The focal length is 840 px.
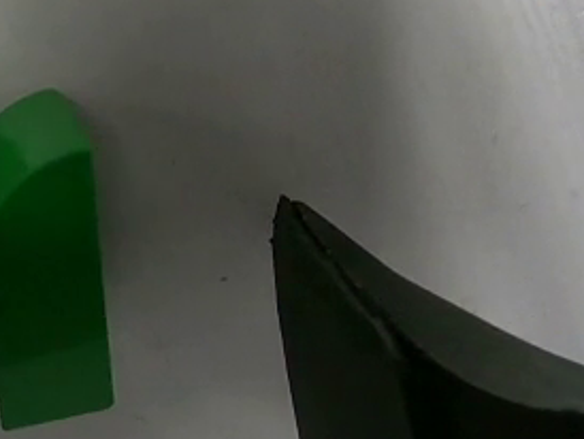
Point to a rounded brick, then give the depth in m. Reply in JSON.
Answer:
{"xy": [37, 284], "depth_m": 0.127}

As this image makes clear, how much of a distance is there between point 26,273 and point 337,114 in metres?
0.06

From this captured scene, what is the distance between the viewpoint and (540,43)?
5.48 inches

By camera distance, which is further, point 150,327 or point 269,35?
point 150,327

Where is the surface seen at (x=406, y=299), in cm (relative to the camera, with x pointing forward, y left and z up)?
(10.4, -1.3, -0.9)

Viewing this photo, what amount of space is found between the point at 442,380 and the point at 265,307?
0.285 feet

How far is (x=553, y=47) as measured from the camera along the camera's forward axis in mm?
139

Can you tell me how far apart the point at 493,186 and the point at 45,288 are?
0.254ft

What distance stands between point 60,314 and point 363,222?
2.22 inches

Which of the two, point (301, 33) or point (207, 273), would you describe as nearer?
point (301, 33)

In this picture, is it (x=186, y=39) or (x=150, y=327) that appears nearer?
(x=186, y=39)

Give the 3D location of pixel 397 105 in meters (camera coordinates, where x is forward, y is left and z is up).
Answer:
(0.144, -0.017, 0.019)

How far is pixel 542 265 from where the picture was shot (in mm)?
157

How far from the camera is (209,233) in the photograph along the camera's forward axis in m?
0.16

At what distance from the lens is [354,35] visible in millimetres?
139

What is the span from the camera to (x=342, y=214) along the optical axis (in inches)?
6.06

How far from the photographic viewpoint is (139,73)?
14.3cm

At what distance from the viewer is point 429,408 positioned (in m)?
0.08
